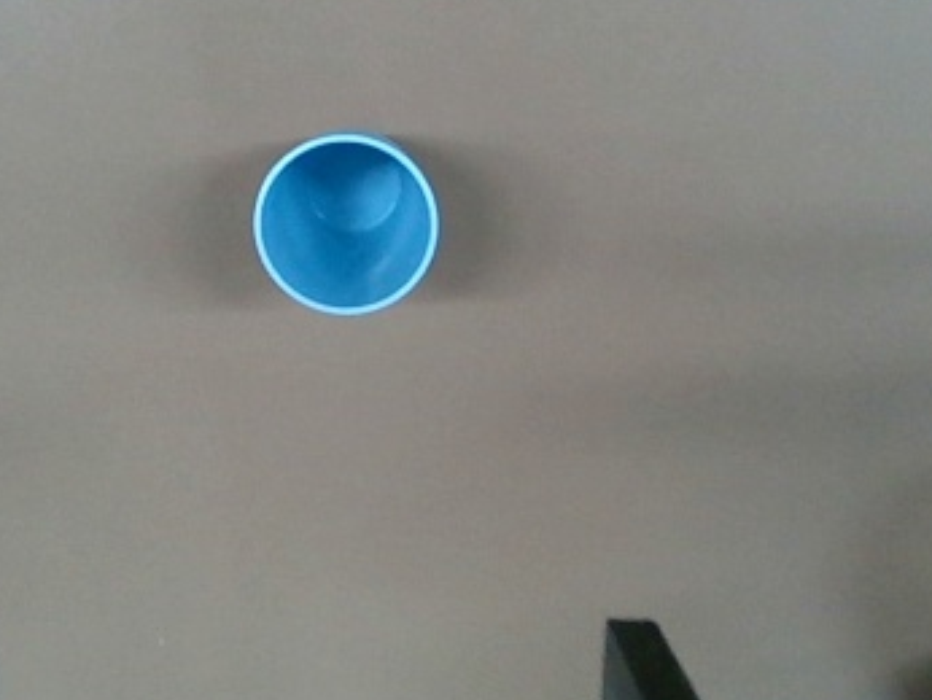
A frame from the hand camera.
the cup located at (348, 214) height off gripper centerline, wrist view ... Up: 4.2 cm
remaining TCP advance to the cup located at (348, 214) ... 39.2 cm
